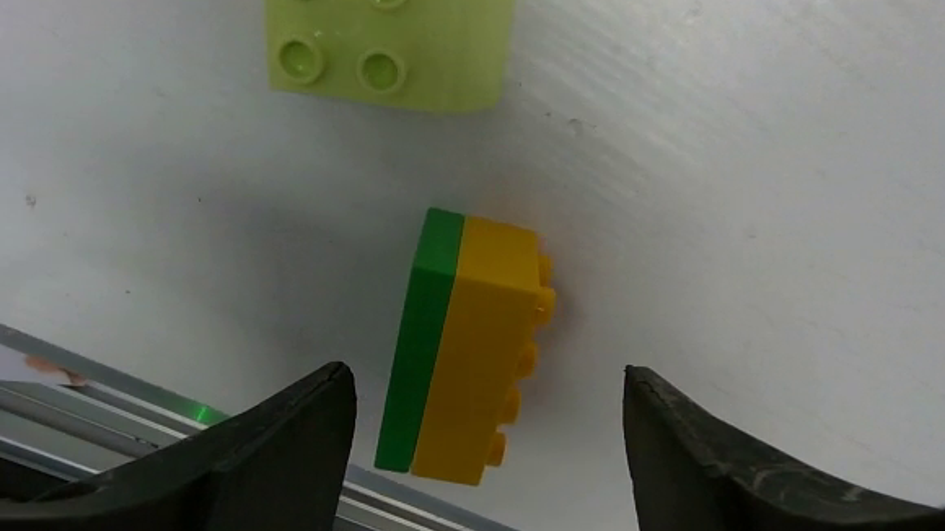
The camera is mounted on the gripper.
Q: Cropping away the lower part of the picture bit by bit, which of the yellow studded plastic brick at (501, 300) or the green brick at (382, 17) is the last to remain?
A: the green brick
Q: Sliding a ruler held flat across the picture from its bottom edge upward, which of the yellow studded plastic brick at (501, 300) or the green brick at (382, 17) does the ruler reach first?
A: the yellow studded plastic brick
